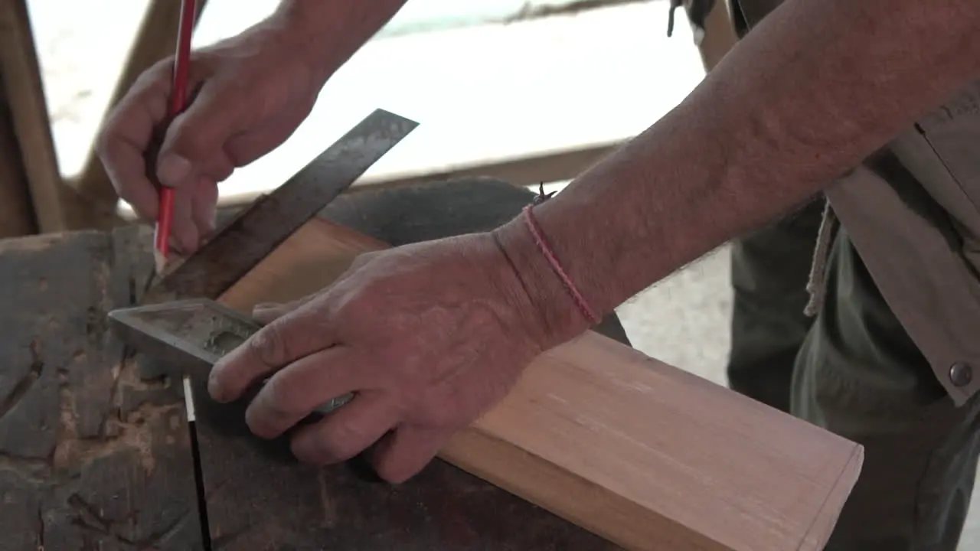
> Let me know the length of the pink beaded bracelet. A rough figure will do. Spell it out.
seven centimetres
> I need to know which is nearer the camera, the metal ruler blade or the pink beaded bracelet.
the pink beaded bracelet
